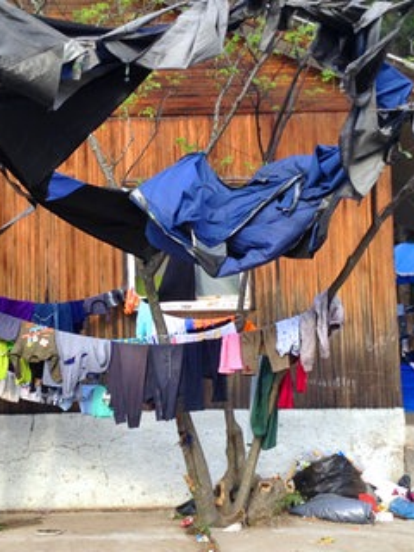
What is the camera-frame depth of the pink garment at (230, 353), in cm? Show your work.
Opposite edges: (230, 333), (230, 374)
Actual size across the line of sight ~ 36.0 cm
Size in the image = 374 - 333 = 41 px
Focal length ~ 890 px
Depth = focal length * actual size / size in the image = 890 * 36.0 / 41 = 781.5 cm
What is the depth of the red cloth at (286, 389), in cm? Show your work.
Opposite edges: (289, 369), (287, 409)
Actual size across the line of sight ~ 35.7 cm
Size in the image = sqrt((289 - 287)**2 + (409 - 369)**2) = 40 px
Depth = focal length * actual size / size in the image = 890 * 35.7 / 40 = 794.3 cm
